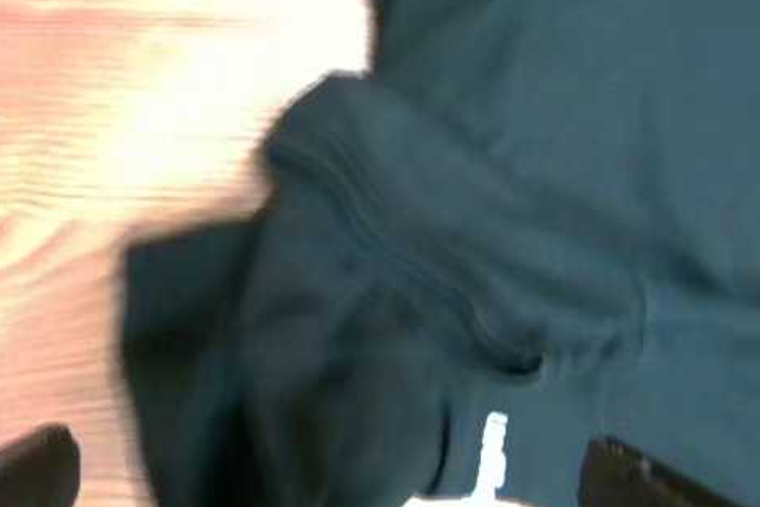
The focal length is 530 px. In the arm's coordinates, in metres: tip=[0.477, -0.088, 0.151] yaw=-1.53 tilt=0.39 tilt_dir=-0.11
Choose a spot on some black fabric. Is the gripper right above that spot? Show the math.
Black fabric: at (549, 257)
Going straight down, the gripper lands at: (311, 319)
Gap right in the image ~ 0.112 m
Gap up in the image ~ 0.028 m
Image right, in the arm's axes = (cos(yaw), sin(yaw)) = (cos(-1.53), sin(-1.53)) = (0.041, -0.999)
Image up, in the arm's axes = (-sin(yaw), cos(yaw)) = (0.999, 0.041)
Move = gap right * image right + gap up * image up = 0.112 * (0.041, -0.999) + 0.028 * (0.999, 0.041) = (0.033, -0.111) m
Target = tip + move = (0.477, -0.088) + (0.033, -0.111) = (0.510, -0.199) m
Length of the move = sqrt(0.033**2 + (-0.111)**2) = 0.116 m
Lined up (within 0.02 m)? 0.116 >= 0.02, so no
